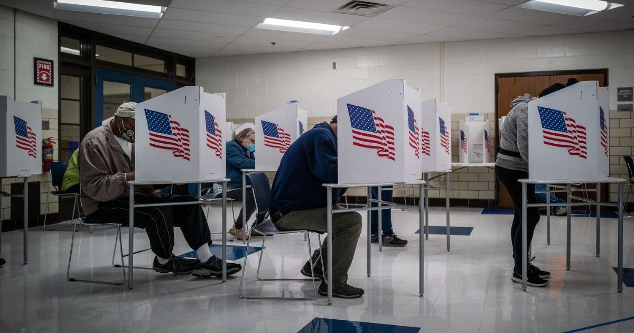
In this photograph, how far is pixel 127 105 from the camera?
3113 millimetres

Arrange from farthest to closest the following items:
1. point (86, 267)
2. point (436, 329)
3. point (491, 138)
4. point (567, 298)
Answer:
point (491, 138)
point (86, 267)
point (567, 298)
point (436, 329)

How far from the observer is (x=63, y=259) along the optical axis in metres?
3.84

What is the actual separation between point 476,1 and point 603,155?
9.17 ft

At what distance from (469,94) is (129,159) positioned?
5.25m

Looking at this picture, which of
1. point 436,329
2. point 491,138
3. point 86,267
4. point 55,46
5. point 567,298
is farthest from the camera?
point 491,138

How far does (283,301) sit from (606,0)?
4785 mm

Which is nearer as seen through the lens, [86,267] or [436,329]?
[436,329]

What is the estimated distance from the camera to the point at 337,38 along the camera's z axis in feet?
22.9

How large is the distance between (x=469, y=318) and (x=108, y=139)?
2.29 metres

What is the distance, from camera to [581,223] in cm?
549

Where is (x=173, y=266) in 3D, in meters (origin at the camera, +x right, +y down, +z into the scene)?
(-0.93, 0.65, 3.28)

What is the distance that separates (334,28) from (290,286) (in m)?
4.40

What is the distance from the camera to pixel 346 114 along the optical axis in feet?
8.59

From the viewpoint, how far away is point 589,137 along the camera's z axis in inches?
111

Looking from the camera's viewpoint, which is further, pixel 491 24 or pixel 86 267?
pixel 491 24

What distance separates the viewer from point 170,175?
2.92 meters

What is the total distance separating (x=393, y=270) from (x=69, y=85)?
15.6 feet

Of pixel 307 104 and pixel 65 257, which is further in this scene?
pixel 307 104

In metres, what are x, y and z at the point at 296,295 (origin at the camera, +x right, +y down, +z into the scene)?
(-0.11, 0.72, 2.82)

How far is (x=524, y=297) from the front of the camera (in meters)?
2.74

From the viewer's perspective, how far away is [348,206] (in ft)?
23.5

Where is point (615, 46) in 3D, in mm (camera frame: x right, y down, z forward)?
(3862, -1547, 6543)
